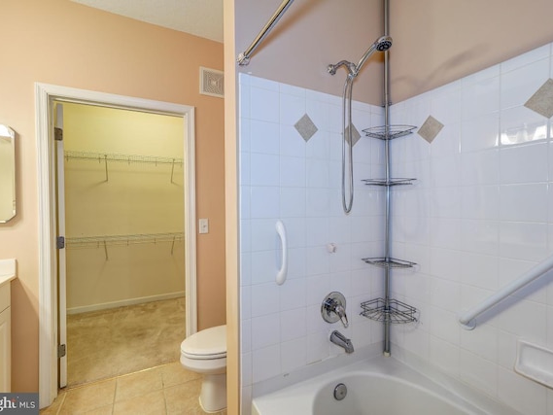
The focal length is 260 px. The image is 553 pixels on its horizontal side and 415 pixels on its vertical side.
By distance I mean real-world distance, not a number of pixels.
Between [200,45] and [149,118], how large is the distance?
169 cm

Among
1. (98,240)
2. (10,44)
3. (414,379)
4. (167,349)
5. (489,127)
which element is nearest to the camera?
(489,127)

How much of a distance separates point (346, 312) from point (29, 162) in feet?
7.06

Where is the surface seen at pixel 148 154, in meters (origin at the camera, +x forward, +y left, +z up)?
(3.51, 1.70, 0.71)

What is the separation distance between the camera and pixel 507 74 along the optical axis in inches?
39.2

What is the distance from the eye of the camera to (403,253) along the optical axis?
4.62ft

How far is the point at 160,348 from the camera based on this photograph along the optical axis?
242cm

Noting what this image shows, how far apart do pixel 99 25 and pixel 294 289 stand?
223cm

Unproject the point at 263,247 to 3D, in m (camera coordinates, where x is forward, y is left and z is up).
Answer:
(1.17, 0.05, -0.18)

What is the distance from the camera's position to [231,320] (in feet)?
3.93

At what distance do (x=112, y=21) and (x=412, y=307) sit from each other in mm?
2716

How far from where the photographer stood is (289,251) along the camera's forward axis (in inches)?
48.1

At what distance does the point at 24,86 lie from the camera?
169 cm

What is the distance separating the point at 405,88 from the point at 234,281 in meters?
1.33

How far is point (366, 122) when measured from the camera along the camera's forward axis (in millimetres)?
1442

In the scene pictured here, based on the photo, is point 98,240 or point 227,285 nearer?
point 227,285

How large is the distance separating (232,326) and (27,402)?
1.41m

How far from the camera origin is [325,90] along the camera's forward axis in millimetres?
1312

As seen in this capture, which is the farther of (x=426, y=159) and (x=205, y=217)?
(x=205, y=217)

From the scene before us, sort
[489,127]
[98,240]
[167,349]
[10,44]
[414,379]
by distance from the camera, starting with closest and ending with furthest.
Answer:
[489,127] < [414,379] < [10,44] < [167,349] < [98,240]

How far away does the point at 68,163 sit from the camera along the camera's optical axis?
3121 mm

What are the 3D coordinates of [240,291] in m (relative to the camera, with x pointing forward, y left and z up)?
(1.13, 0.15, -0.36)

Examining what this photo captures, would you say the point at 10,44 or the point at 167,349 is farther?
the point at 167,349
